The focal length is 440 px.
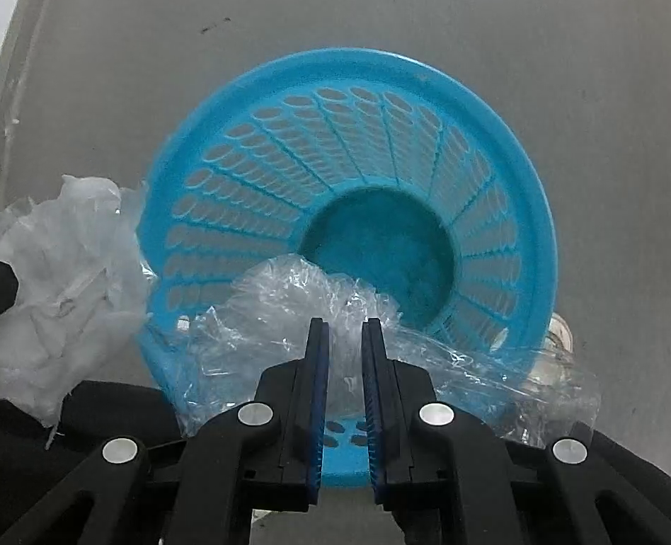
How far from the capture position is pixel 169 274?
304 millimetres

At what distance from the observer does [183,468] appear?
0.216 feet

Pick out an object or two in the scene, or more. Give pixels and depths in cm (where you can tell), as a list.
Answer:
- crinkled clear plastic wrap (289, 303)
- blue perforated basket (345, 66): 25.0 cm
- white sheet (62, 275): 12.4 cm

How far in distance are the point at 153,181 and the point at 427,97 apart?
0.190 meters

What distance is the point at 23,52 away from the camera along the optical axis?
620 millimetres

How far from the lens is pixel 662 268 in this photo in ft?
1.365

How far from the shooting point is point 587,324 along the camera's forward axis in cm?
44.0

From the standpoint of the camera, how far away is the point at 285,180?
0.399m

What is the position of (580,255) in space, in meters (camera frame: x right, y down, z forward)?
(0.280, -0.014, 0.441)

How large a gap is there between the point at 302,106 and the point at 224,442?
0.266 metres

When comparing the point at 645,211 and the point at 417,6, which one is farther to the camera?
the point at 417,6

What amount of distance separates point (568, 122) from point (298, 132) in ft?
1.087

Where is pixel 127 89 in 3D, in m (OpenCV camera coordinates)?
(-0.327, -0.276, 0.576)

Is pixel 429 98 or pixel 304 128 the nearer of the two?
pixel 429 98

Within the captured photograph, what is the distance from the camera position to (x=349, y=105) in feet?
0.968

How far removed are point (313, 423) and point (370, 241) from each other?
423 millimetres

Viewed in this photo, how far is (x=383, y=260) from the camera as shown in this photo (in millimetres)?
495

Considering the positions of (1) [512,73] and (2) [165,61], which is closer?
(1) [512,73]
